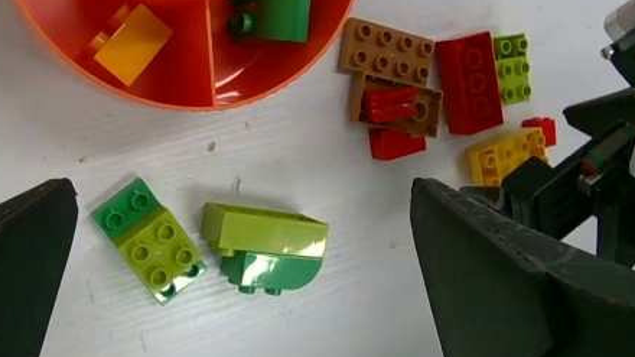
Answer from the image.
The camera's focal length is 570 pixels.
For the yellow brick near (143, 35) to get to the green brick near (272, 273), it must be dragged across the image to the right.
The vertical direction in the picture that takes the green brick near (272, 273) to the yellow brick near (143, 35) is up.
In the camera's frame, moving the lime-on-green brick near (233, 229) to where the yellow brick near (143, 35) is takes 36 mm left, 92 mm up and 53 mm back.
